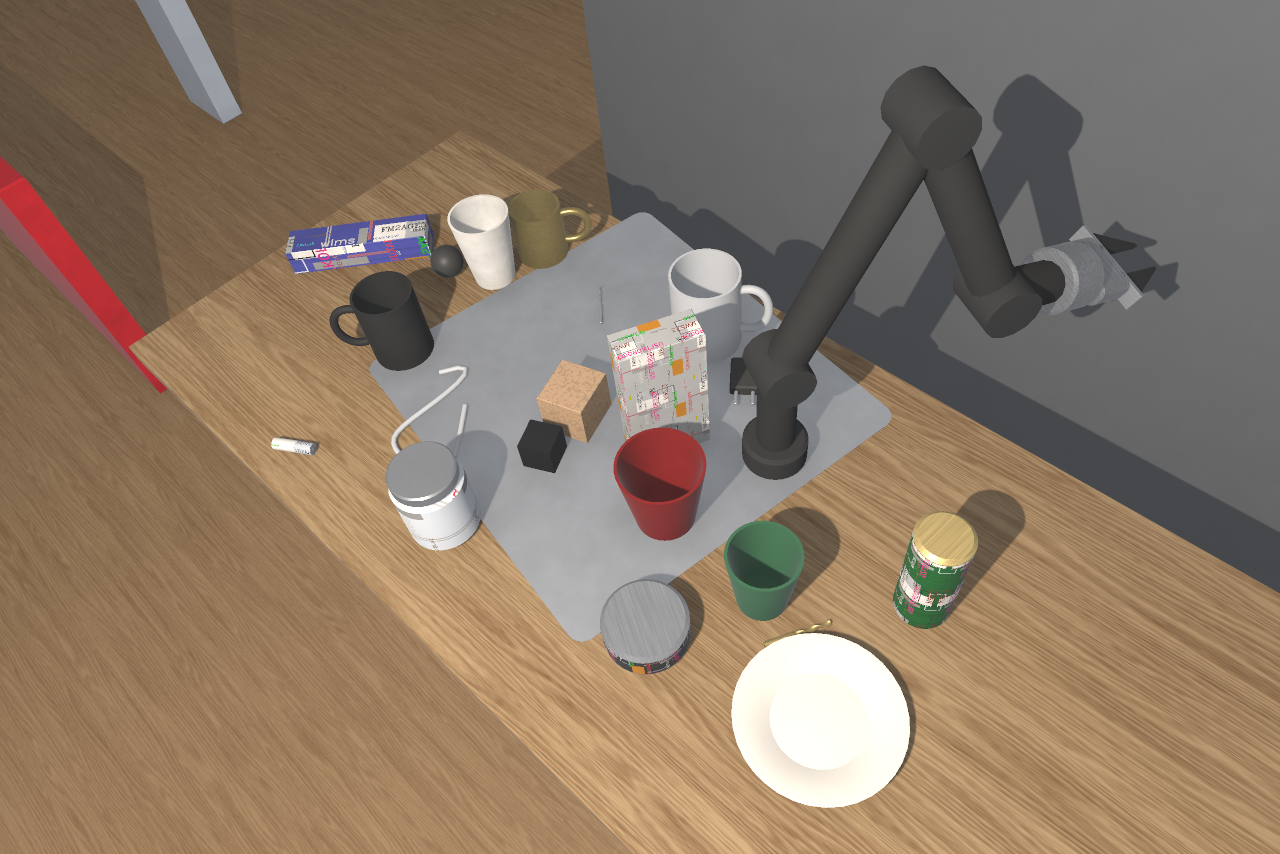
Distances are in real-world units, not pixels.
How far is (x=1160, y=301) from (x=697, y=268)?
21.73 inches

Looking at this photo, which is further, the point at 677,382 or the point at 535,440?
the point at 535,440

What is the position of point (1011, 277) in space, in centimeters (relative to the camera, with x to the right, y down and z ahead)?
(31.9, -12.8, 77.6)

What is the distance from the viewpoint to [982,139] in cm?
110.2

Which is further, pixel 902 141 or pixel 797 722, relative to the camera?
pixel 797 722

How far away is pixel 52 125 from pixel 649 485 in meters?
3.144

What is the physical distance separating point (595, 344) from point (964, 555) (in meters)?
0.523

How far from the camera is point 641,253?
3.917ft

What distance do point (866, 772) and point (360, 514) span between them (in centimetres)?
57.8

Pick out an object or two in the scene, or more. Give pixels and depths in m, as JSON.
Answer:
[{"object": "can", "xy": [934, 568], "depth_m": 0.758}]

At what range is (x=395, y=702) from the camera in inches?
69.47

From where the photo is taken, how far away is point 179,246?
2652mm

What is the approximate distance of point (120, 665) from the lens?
1.863 meters

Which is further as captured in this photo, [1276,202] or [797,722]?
[1276,202]

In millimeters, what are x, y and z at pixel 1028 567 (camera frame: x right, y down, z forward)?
(379, 137, 882)

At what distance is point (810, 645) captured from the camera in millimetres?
840

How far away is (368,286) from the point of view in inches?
42.39

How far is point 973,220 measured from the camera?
28.64 inches
